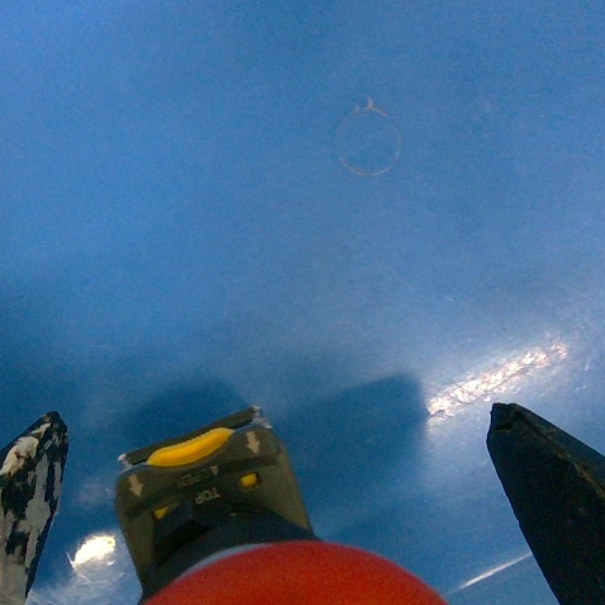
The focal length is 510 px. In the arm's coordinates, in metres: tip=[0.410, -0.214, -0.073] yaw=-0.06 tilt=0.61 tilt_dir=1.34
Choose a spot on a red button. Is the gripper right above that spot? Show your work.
Red button: pixel (293, 576)
Where the gripper would land: (282, 431)
Error right in the picture ~ -0.007 m (measured parallel to the ground, though from here the point appears right of the landing spot)
Error up in the picture ~ -0.009 m
Picture right, in the arm's axes = (cos(yaw), sin(yaw)) = (cos(-0.06), sin(-0.06)) = (0.998, -0.060)
Picture up, in the arm's axes = (-sin(yaw), cos(yaw)) = (0.060, 0.998)
Move = error right * picture right + error up * picture up = -0.007 * (0.998, -0.060) + (-0.009) * (0.060, 0.998) = (-0.008, -0.009) m
Target = tip + move = (0.410, -0.214) + (-0.008, -0.009) = (0.402, -0.223) m
Distance to move = sqrt((-0.008)**2 + (-0.009)**2) = 0.012 m
Lined up (within 0.02 m)? 0.012 < 0.02, so yes
